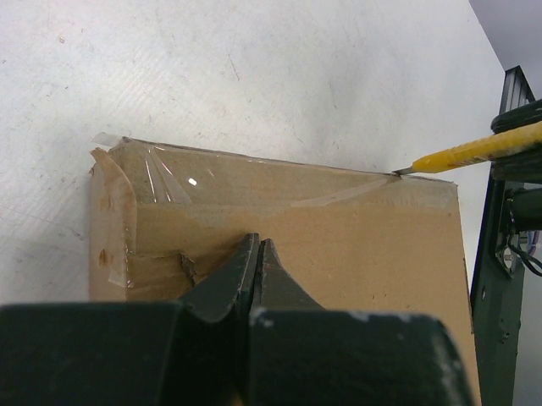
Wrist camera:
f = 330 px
How much distance separates the camera from point [291, 234] (centimetres)? Leave out the unit.
17.3
Point [432, 246]: less than 14 cm from camera? Return a boolean.
False
What's the distance to point [212, 64] from the camera position (centimetres)? Leave out the unit.
21.7
How far into the scene is point [17, 269], counting from the camera (centimetres)? Leave out the unit.
14.3
So is point [141, 52] further from the camera than 8 cm, would you say? Return a boolean.
True
Length of the straight line joining point [141, 52] and point [212, 64] (centimetres)? Leave out the unit.
4.6
